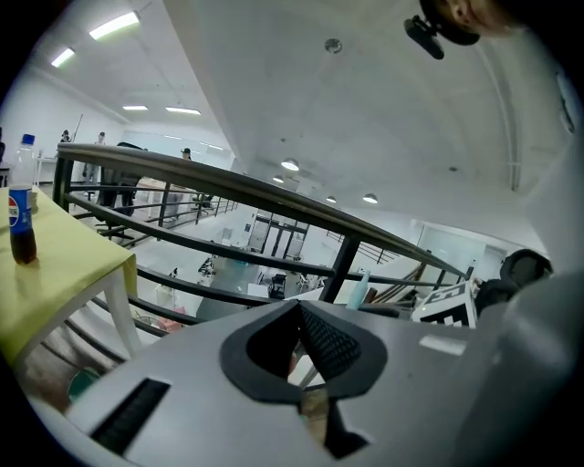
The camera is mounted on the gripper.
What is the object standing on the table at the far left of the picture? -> It is a plastic Pepsi bottle with a blue cap and some dark drink left in it.
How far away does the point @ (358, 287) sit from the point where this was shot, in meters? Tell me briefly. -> Approximately 0.20 meters.
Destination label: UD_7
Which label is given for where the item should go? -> UD_7
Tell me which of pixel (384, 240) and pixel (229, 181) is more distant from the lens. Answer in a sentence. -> It's pixel (384, 240).
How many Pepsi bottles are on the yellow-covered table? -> One.
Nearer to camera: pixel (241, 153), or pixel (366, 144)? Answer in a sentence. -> Pixel (366, 144) sits closer.
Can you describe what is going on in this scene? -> This is a wide, fisheye view of a bright white indoor space with ceiling lights, seen over a dark metal railing. A table with a yellow cover stands on the left, and a few people are in the background. A grey surface with a dark gripper-like part fills the foreground.
